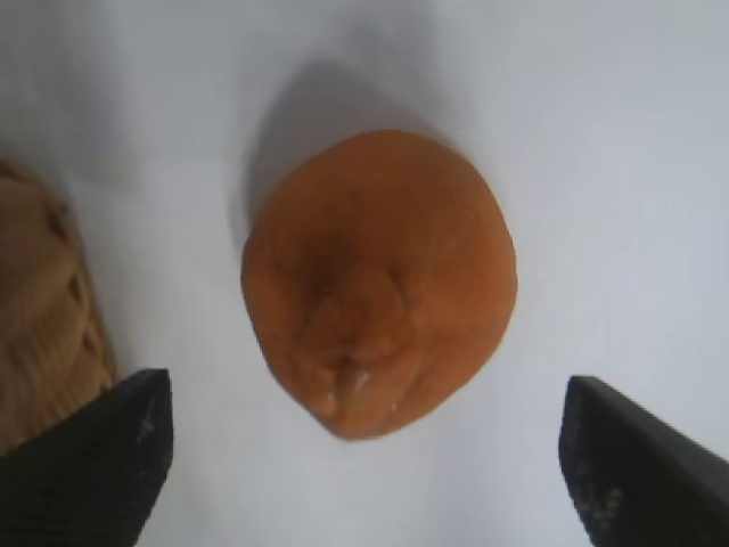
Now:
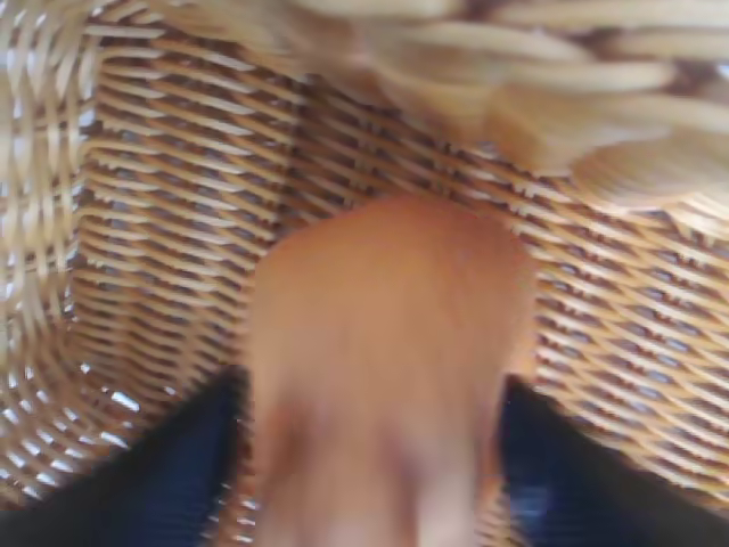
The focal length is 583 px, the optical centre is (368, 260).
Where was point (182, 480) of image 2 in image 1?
on the gripper
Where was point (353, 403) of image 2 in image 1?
out of view
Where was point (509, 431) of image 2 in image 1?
on the gripper
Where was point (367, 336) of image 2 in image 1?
out of view
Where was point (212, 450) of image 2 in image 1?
on the gripper
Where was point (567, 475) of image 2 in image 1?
on the gripper
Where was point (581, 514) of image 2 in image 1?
on the gripper
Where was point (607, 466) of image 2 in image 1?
on the gripper
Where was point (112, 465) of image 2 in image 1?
on the gripper
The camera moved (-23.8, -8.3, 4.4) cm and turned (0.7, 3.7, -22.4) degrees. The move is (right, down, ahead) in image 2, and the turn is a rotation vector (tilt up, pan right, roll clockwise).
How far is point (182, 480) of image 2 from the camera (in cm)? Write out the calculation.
In image 1: it moves with the camera, so can't triangulate
Depth by eye ~ 9.2 cm
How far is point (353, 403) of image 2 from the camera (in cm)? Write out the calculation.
In image 1: out of view, so can't triangulate
Depth by eye ~ 10.6 cm
